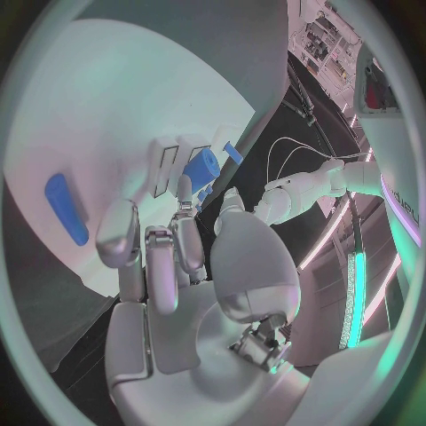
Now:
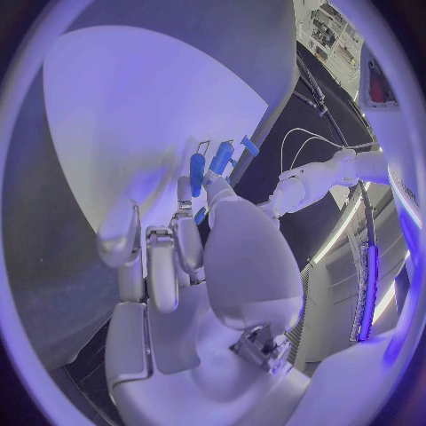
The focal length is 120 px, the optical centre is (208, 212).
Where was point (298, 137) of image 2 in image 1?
[286, 146]
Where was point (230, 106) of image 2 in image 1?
[207, 106]
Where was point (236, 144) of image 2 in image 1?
[217, 151]
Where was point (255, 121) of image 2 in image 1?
[239, 127]
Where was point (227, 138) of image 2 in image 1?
[206, 143]
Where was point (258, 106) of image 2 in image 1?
[245, 113]
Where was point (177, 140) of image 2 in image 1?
[135, 146]
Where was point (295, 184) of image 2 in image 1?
[281, 194]
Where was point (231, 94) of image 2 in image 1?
[208, 91]
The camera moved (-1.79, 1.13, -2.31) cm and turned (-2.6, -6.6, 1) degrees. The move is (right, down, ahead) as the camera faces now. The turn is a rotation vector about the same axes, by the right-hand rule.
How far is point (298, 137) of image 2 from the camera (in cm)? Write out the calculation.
Match in image 1: (286, 146)
Lens distortion: too large to triangulate
Depth: about 52.5 cm
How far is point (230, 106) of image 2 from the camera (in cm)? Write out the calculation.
Match in image 1: (207, 106)
Lens distortion: too large to triangulate
Depth: about 13.0 cm
